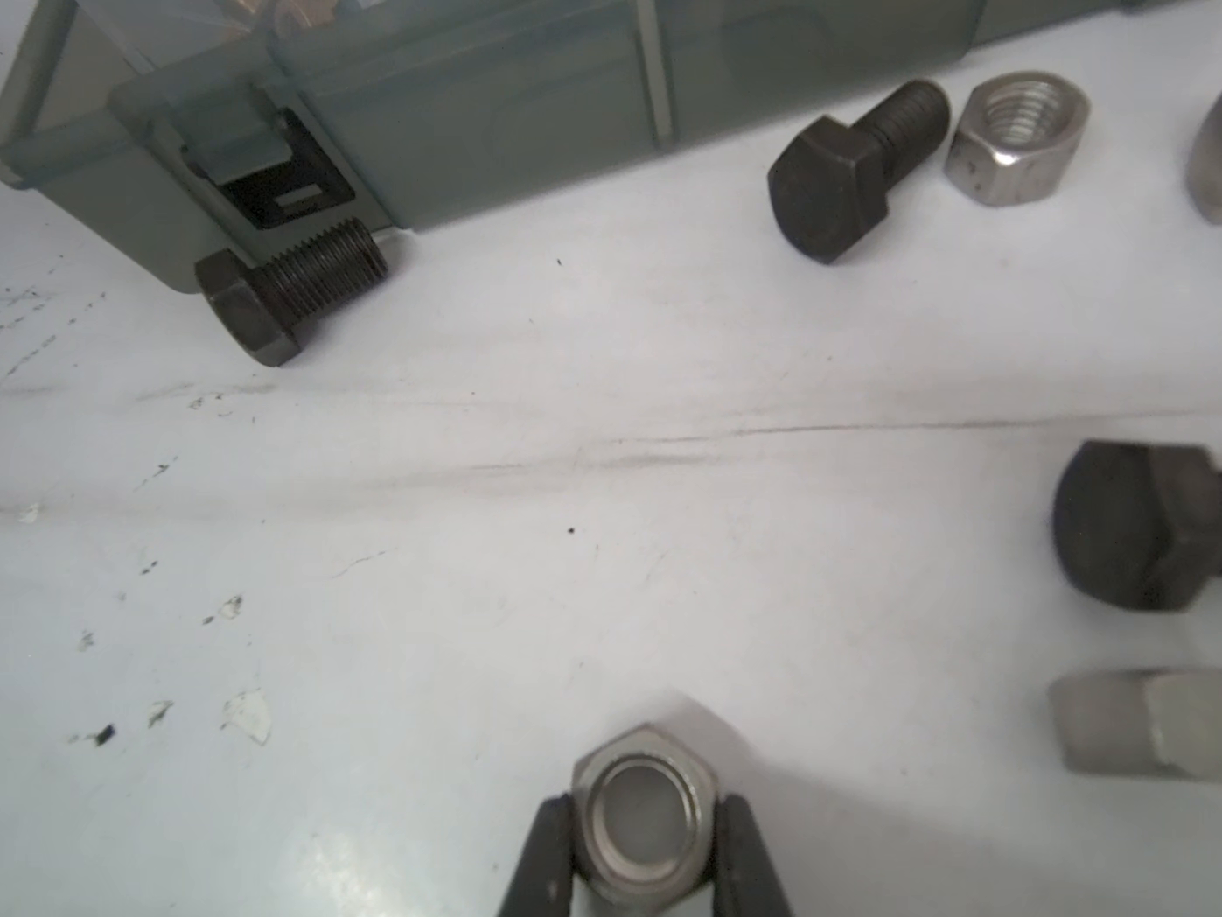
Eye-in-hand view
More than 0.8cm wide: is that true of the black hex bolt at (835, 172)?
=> yes
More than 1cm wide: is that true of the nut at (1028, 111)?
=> yes
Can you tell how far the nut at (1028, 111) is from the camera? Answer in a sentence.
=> It's roughly 12.9cm from the lens.
